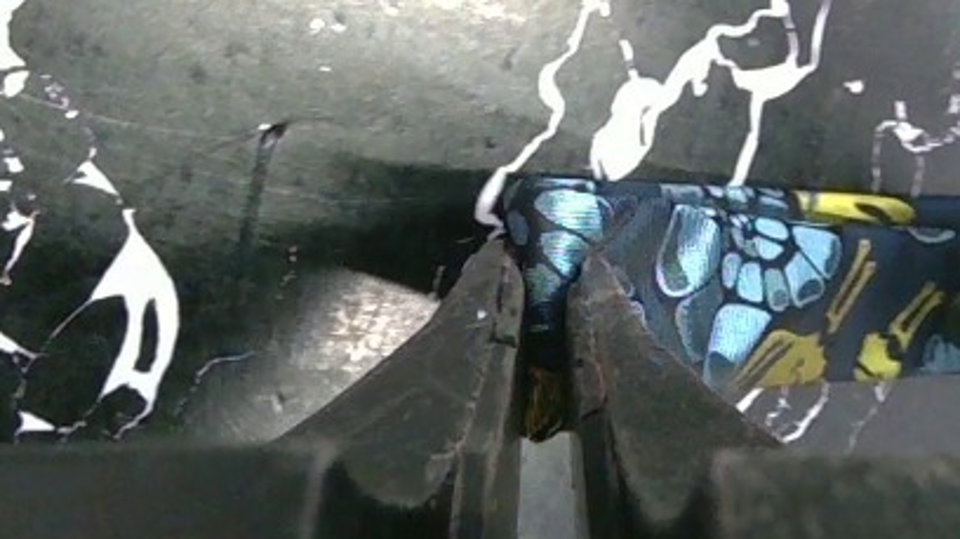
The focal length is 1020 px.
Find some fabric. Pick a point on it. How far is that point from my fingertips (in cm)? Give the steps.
Where the fingertips would meet: pixel (544, 272), depth ≈ 14.9 cm
Fabric: pixel (796, 283), depth ≈ 19.5 cm
Forward = object depth - fingertip depth = 19.5 - 14.9 = 4.6 cm
Right of the fingertips ≈ 4.8 cm
Down from the fingertips ≈ 0.8 cm
Distance = √(forward² + right² + down²) = √(4.6² + 4.8² + 0.8²) = 6.7 cm
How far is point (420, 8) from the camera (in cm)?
16.4
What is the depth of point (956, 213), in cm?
22.7
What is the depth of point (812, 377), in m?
0.20
